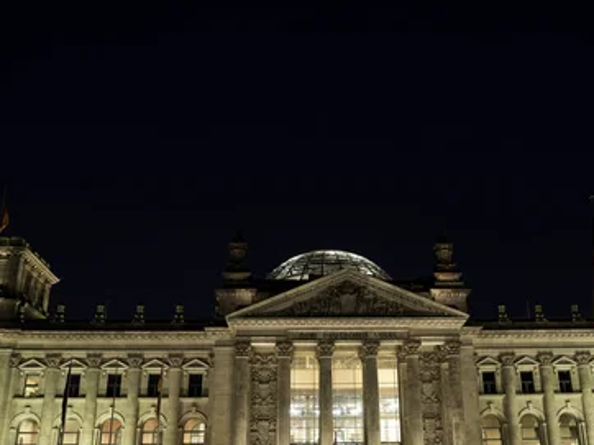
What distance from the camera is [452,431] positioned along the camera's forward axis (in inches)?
2440

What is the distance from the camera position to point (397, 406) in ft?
214

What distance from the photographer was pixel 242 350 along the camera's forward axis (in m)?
64.8

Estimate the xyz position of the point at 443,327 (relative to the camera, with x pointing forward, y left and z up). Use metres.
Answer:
(64.76, -13.67, -9.80)

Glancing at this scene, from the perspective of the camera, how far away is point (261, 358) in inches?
2580

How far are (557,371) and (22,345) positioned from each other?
5280 centimetres

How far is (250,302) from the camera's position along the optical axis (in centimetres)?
6888

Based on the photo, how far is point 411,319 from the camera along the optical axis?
64335 mm

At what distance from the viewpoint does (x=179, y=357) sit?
69832 mm

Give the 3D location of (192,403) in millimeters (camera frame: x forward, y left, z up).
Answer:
(68053, 9983, -17412)

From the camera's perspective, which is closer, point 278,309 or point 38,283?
point 278,309

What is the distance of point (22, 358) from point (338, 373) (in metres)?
30.7

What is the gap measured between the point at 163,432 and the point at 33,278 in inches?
903

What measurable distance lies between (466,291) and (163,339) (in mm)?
30208

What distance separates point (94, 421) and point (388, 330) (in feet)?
95.7

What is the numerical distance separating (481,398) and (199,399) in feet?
90.2

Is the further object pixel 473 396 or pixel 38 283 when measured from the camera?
pixel 38 283

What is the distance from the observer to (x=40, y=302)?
79.1m

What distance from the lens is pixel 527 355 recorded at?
69458mm

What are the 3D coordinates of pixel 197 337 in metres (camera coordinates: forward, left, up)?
(69.92, 9.74, -11.38)
